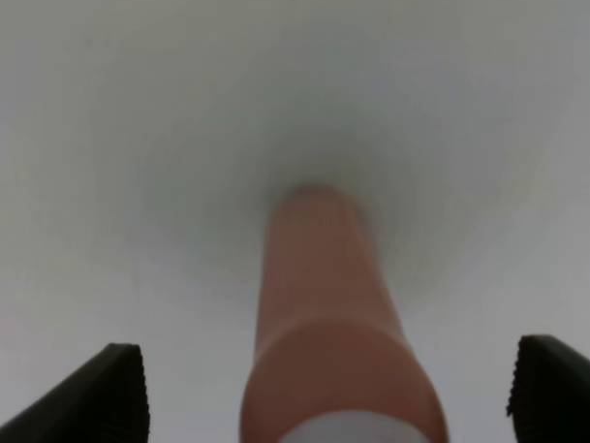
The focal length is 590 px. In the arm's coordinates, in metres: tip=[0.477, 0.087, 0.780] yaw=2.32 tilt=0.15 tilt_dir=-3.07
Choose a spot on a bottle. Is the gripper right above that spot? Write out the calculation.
Bottle: at (335, 335)
Going straight down, the gripper lands at: (310, 270)
Offset right in the image: about -0.004 m
Offset up in the image: about 0.020 m, after correcting for the viewing angle (in raw pixels, the point is below the landing spot)
Image right, in the arm's axes = (cos(yaw), sin(yaw)) = (cos(2.32), sin(2.32)) = (-0.681, 0.732)
Image up, in the arm's axes = (-sin(yaw), cos(yaw)) = (-0.732, -0.681)
Move = offset right * image right + offset up * image up = -0.004 * (-0.681, 0.732) + 0.020 * (-0.732, -0.681) = (-0.012, -0.017) m
Target = tip + move = (0.477, 0.087) + (-0.012, -0.017) = (0.465, 0.070) m
Distance to move = sqrt((-0.012)^2 + (-0.017)^2) = 0.021 m
Lined up (within 0.02 m)? 0.021 >= 0.02, so no
